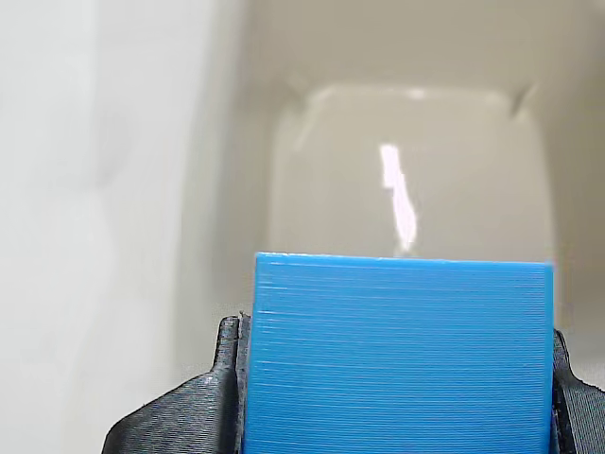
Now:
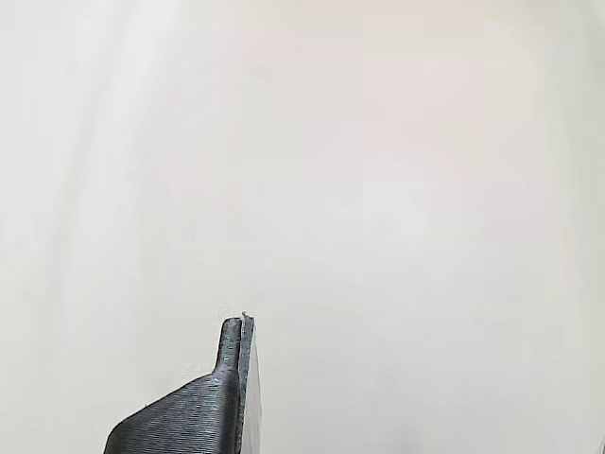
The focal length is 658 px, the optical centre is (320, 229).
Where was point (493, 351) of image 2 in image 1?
out of view
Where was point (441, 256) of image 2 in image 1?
out of view
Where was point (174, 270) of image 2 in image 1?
out of view
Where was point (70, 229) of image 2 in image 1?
out of view
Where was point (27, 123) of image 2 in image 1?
out of view
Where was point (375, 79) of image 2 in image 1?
out of view
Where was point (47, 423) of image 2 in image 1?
out of view
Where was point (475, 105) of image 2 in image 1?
out of view
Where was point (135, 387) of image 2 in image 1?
out of view
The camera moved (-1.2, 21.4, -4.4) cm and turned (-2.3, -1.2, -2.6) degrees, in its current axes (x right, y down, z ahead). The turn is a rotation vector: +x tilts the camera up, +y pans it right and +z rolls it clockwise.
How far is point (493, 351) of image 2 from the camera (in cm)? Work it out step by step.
Same point in image 1: out of view, so can't triangulate
Depth ≈ 26.6 cm
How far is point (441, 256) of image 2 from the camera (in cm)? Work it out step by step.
Same point in image 1: out of view, so can't triangulate
Depth ≈ 28.0 cm
